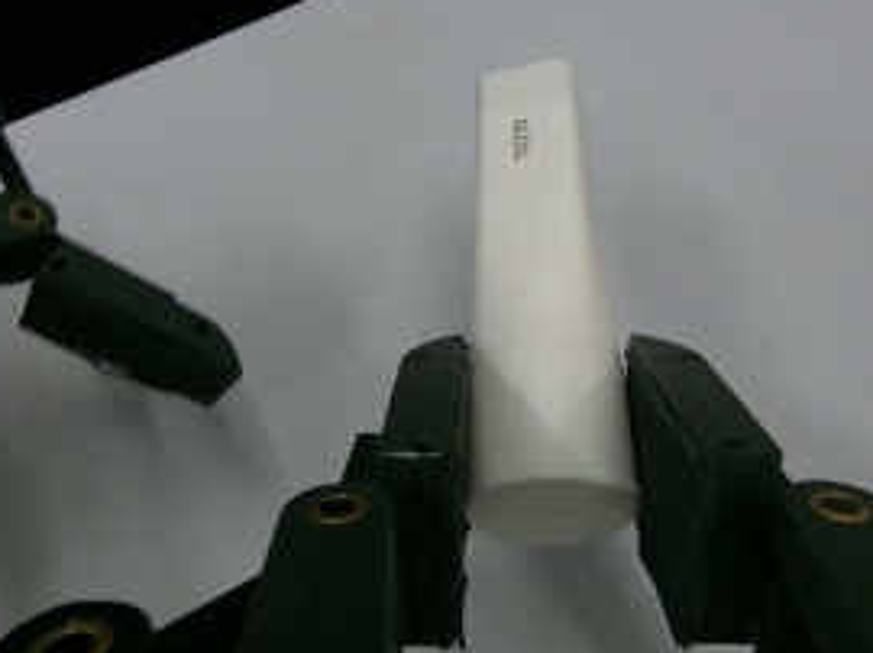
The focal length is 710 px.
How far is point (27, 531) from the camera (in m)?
0.164
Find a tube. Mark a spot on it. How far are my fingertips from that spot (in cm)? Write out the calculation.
Where the fingertips would meet: pixel (542, 389), depth: about 11.2 cm
Tube: pixel (544, 315), depth: about 8.7 cm
Forward = object depth - fingertip depth = 8.7 - 11.2 = -2.5 cm
Right of the fingertips: about -0.2 cm
Down from the fingertips: about -1.1 cm
Distance = sqrt(forward^2 + right^2 + down^2) = sqrt((-2.5)^2 + (-0.2)^2 + (-1.1)^2) = 2.7 cm
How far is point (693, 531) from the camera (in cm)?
6.9
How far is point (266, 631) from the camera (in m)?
0.052
